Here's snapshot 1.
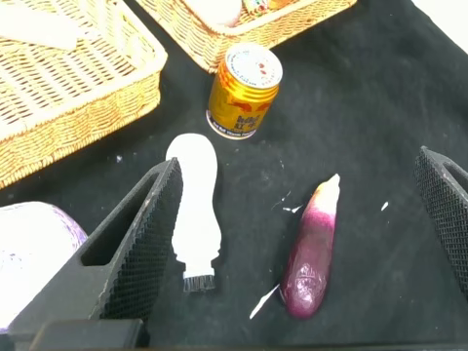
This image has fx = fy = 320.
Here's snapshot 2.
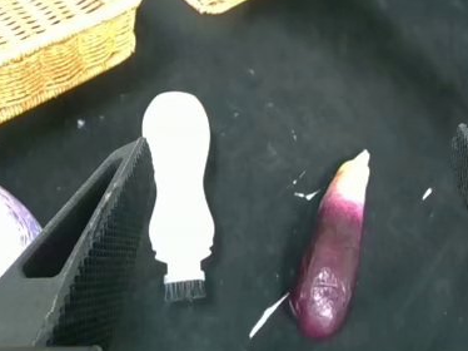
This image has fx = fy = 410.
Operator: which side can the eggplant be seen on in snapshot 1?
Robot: right
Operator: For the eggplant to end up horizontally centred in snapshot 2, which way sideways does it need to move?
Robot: left
